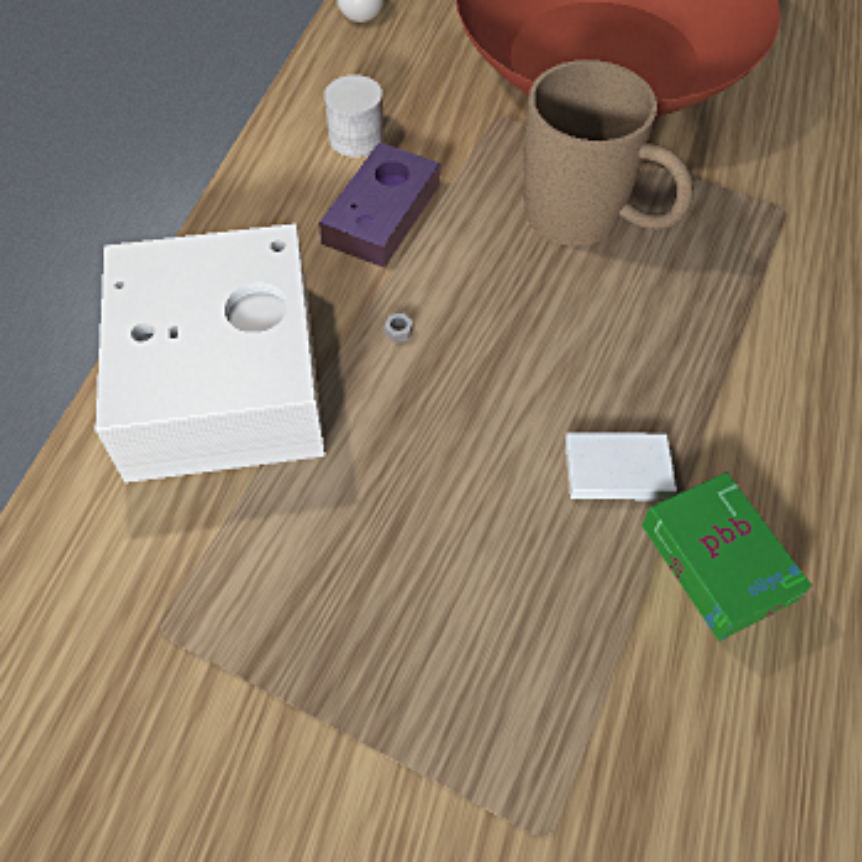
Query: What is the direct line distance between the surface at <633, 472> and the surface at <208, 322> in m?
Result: ~0.253 metres
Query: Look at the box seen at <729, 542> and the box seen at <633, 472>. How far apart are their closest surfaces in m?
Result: ~0.006 metres
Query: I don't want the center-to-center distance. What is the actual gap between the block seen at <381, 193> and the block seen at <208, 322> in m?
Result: ~0.038 metres
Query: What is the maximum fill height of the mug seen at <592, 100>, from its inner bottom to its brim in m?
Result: ~0.091 metres
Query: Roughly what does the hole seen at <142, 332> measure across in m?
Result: ~0.013 metres
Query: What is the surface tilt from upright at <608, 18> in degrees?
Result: ~90 deg
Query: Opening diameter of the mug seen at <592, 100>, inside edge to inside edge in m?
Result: ~0.071 metres
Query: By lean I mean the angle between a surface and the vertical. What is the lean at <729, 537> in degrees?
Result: ~90 deg
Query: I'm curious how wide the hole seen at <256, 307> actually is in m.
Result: ~0.036 metres
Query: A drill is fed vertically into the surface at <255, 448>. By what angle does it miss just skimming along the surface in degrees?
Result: ~0 deg
